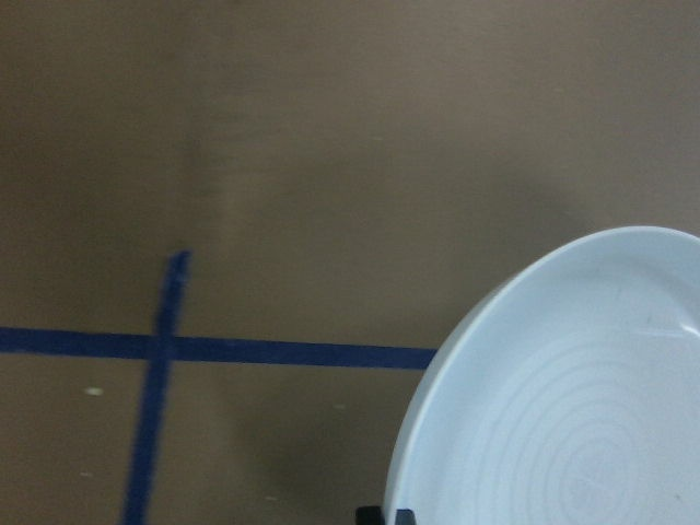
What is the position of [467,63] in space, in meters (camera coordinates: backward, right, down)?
(-0.234, 0.054, -0.093)

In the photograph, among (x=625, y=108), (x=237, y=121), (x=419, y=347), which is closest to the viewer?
(x=237, y=121)

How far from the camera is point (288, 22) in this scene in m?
0.214

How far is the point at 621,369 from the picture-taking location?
0.200 metres

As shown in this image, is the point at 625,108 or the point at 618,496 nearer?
the point at 618,496

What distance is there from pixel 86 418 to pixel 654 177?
0.285 m

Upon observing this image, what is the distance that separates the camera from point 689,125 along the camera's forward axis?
0.266 m

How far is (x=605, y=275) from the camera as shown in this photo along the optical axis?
0.191m

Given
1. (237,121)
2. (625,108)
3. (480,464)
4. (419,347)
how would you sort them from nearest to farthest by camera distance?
(480,464), (237,121), (419,347), (625,108)

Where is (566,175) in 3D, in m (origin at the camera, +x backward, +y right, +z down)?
(-0.246, 0.104, -0.044)

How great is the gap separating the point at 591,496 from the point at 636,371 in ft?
0.171

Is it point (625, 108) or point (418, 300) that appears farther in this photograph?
point (625, 108)

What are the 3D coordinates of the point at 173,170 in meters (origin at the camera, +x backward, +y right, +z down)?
(-0.203, -0.070, -0.038)

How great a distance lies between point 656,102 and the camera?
0.261 m

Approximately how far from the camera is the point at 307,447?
8.51 inches

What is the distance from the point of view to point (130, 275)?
19.9 cm

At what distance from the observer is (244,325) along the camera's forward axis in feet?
0.676

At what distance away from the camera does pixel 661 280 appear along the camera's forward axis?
198 millimetres

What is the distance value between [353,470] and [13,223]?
166 millimetres

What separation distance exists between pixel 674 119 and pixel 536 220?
0.331 feet

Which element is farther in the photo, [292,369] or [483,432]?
[292,369]

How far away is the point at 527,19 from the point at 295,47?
0.114 meters

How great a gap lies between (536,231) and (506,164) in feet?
0.114
